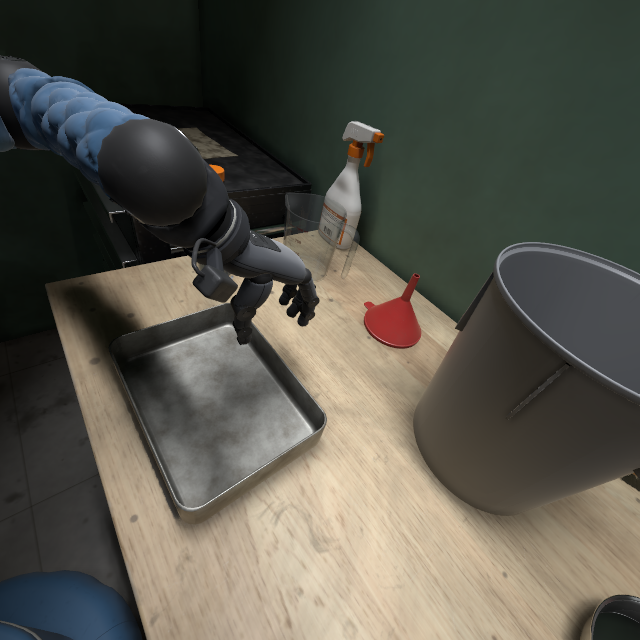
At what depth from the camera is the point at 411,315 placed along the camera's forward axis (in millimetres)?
601

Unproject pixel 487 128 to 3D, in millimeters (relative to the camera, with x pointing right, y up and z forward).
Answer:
(276, 316, 541)

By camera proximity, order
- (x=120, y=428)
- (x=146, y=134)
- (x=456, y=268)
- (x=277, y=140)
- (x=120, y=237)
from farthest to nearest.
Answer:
(x=277, y=140) > (x=120, y=237) > (x=456, y=268) > (x=120, y=428) > (x=146, y=134)

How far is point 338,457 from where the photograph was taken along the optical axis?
1.430 ft

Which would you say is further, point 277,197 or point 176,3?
point 176,3

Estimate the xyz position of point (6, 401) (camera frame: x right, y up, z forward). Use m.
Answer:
(-1.218, -0.317, 1.277)

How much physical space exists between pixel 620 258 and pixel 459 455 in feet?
1.187

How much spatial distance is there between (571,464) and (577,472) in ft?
0.049

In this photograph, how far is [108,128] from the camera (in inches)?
9.40

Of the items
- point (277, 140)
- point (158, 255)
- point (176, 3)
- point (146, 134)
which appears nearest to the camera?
point (146, 134)

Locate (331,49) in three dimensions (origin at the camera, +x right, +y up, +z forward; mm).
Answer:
(26, 610, 741)

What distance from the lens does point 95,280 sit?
22.94 inches

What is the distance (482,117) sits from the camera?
542 mm

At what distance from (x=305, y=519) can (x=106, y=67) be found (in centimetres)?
145.5

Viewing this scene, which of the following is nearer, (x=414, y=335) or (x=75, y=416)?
(x=414, y=335)

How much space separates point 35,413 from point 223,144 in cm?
123.0

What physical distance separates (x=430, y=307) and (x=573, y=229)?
28.5 cm

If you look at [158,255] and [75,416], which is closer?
[158,255]

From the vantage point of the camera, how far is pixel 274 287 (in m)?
0.663

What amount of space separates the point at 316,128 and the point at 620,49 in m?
0.613

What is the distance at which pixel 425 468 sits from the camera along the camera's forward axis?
1.470ft

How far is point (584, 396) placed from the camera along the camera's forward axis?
10.04 inches

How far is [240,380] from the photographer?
48.8 centimetres
